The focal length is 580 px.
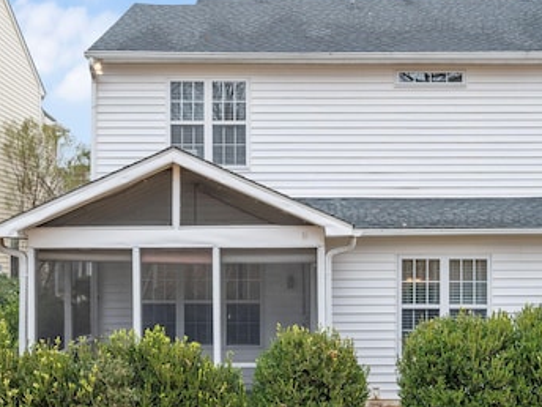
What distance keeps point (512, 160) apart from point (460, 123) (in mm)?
1166

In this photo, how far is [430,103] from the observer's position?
35.7 ft

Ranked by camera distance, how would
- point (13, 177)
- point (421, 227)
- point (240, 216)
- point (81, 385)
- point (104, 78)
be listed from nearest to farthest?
point (81, 385) → point (240, 216) → point (421, 227) → point (104, 78) → point (13, 177)

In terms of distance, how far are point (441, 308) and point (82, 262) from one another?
224 inches

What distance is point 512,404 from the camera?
615 centimetres

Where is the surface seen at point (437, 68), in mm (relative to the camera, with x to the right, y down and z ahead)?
(3083, -2483, 10948)

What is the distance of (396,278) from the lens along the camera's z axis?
31.3 ft

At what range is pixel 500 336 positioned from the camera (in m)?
6.45

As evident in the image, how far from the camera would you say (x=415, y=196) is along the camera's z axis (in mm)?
10682

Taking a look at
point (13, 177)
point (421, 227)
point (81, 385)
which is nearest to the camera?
point (81, 385)

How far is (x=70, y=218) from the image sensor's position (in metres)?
7.64

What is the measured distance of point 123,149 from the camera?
10.6m

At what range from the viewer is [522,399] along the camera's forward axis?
6.18 metres

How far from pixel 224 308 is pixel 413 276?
3.20 meters

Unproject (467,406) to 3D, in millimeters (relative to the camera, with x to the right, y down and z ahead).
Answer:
(2142, 2210, 6218)

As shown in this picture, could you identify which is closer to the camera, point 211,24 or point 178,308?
point 178,308

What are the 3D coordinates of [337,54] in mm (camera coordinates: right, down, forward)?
(1197, -2637, 10566)

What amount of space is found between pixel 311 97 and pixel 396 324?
4365 millimetres

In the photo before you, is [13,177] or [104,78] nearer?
[104,78]

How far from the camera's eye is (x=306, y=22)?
39.8 feet

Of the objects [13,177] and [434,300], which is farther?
[13,177]

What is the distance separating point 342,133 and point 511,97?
320cm

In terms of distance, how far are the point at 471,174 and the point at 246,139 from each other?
4.19m
